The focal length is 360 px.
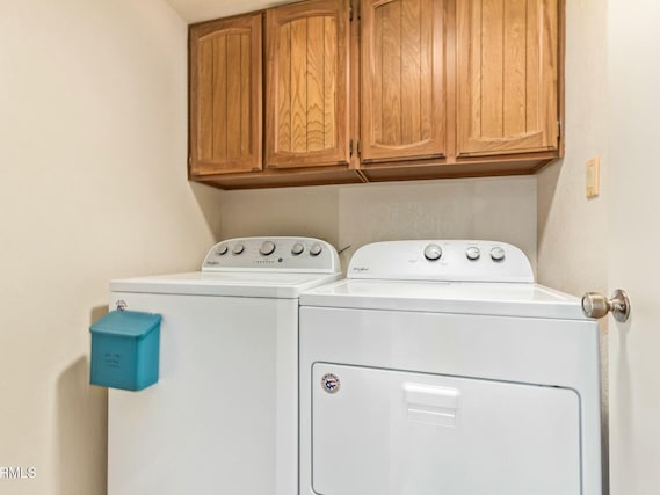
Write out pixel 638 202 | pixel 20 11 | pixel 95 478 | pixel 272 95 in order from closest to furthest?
pixel 638 202
pixel 20 11
pixel 95 478
pixel 272 95

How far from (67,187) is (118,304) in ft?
1.34

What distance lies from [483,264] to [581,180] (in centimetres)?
45

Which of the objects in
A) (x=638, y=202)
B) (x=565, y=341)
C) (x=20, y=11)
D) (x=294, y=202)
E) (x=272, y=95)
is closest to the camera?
(x=638, y=202)

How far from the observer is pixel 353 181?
1759 millimetres

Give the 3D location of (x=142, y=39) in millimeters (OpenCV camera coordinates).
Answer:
(-763, -842, 1430)

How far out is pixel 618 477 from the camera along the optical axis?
2.48ft

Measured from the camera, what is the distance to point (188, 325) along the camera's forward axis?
110cm

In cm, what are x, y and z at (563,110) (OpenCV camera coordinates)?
(82, -48, 127)

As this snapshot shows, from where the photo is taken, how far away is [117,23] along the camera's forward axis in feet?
4.34

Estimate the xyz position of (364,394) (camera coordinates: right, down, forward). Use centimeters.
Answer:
(9, 40, 96)

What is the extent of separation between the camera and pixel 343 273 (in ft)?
5.77

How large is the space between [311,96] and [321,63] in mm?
143

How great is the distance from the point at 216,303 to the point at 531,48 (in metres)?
1.40

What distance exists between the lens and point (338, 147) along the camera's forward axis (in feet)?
4.84

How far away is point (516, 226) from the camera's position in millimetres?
1607

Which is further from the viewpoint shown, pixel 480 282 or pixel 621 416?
pixel 480 282

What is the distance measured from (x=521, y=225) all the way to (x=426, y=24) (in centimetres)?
93

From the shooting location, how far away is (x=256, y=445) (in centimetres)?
104

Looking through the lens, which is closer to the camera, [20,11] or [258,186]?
[20,11]

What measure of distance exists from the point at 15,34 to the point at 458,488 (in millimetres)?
1703

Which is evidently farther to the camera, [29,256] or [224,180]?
[224,180]

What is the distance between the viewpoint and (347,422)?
0.98 metres
